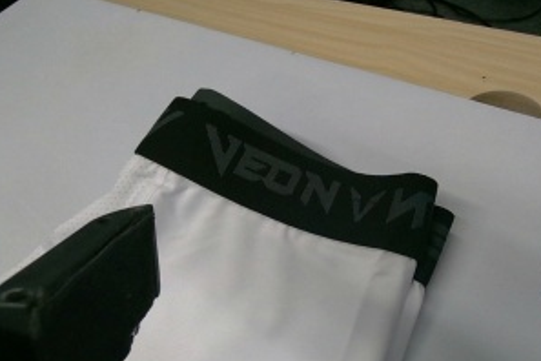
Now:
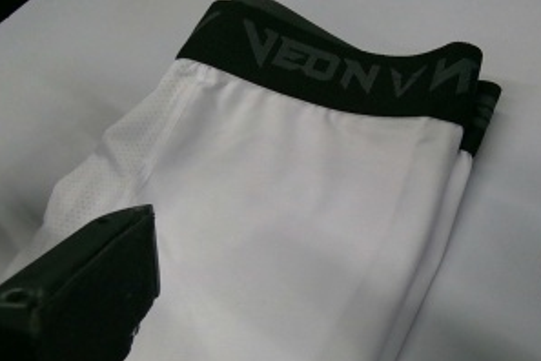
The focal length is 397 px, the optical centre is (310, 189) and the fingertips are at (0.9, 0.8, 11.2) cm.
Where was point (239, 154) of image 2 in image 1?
[196, 260]
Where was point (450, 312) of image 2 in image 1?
out of view
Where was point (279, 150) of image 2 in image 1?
[237, 261]
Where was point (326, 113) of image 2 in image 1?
[286, 230]
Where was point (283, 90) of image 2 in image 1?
[243, 202]
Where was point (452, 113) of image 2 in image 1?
[407, 247]
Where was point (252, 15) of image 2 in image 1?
[215, 119]
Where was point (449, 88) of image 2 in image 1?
[404, 222]
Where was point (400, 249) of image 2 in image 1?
out of view
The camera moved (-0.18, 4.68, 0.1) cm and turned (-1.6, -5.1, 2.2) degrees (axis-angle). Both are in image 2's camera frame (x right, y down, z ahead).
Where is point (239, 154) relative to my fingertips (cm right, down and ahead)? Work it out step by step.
Same point in image 1: (196, 260)
Lens distortion: small
Without the rotation = (196, 260) rotated by (1.6, 5.1, -2.2) degrees = (236, 251)
Shift in y = 251 - 154 = 97 px
Pixels from centre = 251 - 189 = 62 px
Depth = (focal length * move down - pixels from centre * move ahead) / shift = (397 * 4.68 - 62 * 0.1) / 97 = (1857.96 - 6.2) / 97 = 1851.76 / 97 = 19.1 cm
Right of the camera = (x - centre x) * depth / focal length = (239 - 310) * 19.1 / 397 = -3.4 cm
Down from the camera = (y - centre y) * depth / focal length = (154 - 189) * 19.1 / 397 = -1.7 cm
From the fingertips = (right, down, depth) - fingertips = (-3.4, -1.7, 19.1) - (0.9, 0.8, 11.2) = (-4.3, -2.5, 7.9) cm
Would the fingertips close on that exact spot? no
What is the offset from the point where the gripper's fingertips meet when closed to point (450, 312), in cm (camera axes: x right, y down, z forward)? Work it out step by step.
Same point in image 1: out of view, so can't triangulate
Depth by eye ~ 13.4 cm
Right of the camera = (x - centre x) * depth / focal length = (450 - 310) * 13.4 / 397 = 4.7 cm
Down from the camera = (y - centre y) * depth / focal length = (312 - 189) * 13.4 / 397 = 4.2 cm
From the fingertips = (right, down, depth) - fingertips = (4.7, 4.2, 13.4) - (0.9, 0.8, 11.2) = (3.8, 3.4, 2.2) cm
Would the fingertips close on that exact spot? no
